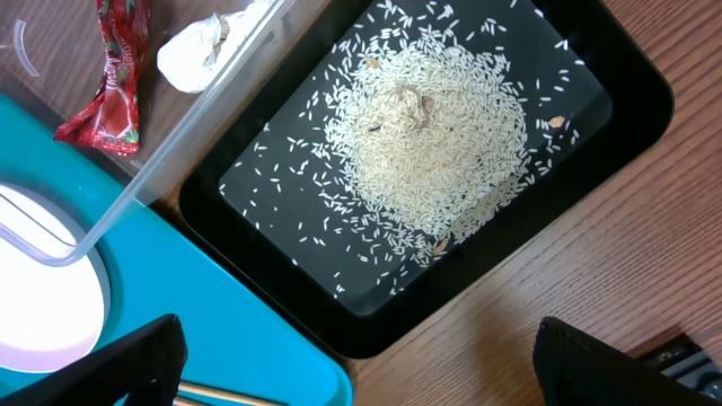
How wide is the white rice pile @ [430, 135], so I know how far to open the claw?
13.2 cm.

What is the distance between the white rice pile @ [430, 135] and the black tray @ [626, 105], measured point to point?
12.6 cm.

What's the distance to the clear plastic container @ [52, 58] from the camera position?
26.8 cm.

